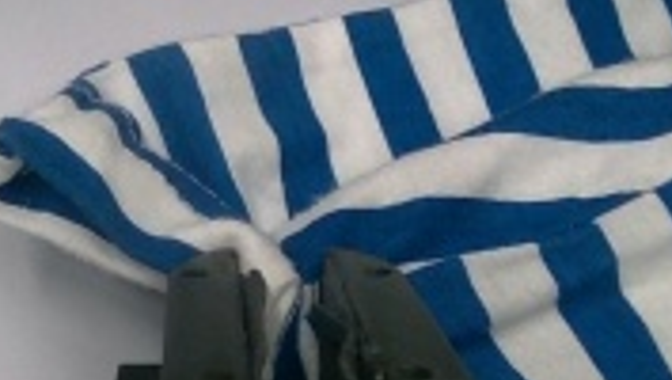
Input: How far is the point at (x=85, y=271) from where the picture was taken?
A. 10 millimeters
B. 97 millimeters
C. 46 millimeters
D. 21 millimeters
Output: B
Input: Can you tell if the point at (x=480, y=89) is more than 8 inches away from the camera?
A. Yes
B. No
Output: B
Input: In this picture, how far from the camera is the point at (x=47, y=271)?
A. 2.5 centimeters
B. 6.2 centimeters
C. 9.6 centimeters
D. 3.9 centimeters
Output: C
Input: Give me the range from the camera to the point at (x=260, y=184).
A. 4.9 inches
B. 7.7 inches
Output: A
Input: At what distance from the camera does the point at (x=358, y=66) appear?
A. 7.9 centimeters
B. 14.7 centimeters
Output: B
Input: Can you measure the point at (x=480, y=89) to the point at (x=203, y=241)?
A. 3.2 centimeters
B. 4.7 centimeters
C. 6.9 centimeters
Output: C
